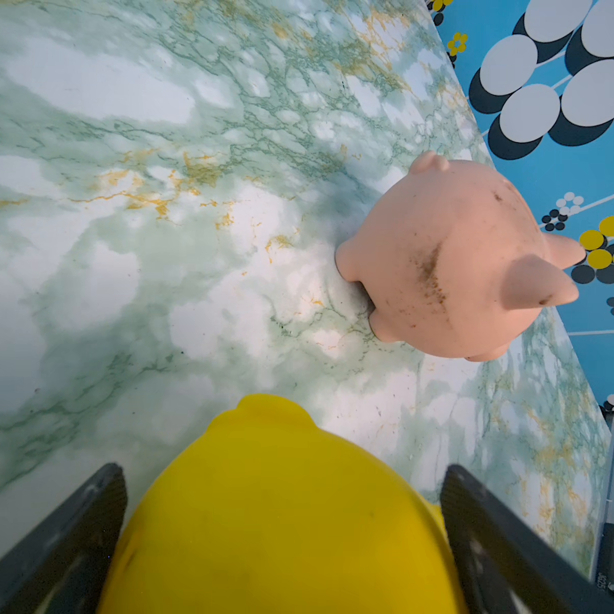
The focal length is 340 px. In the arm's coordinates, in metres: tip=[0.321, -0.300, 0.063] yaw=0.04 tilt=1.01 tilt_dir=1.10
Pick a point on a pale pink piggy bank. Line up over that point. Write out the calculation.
Pale pink piggy bank: at (450, 254)
Spot straight below the gripper: (189, 468)
Error right in the image ~ 0.103 m
Error up in the image ~ 0.092 m
Image right, in the arm's axes = (cos(yaw), sin(yaw)) = (cos(0.04), sin(0.04)) = (0.999, 0.040)
Image up, in the arm's axes = (-sin(yaw), cos(yaw)) = (-0.040, 0.999)
Move = error right * image right + error up * image up = 0.103 * (0.999, 0.040) + 0.092 * (-0.040, 0.999) = (0.099, 0.096) m
New position = tip + move = (0.321, -0.300) + (0.099, 0.096) = (0.420, -0.204) m
Length of the move = sqrt(0.099**2 + 0.096**2) = 0.138 m
Lined up to begin with (within 0.02 m)? 0.138 >= 0.02, so no
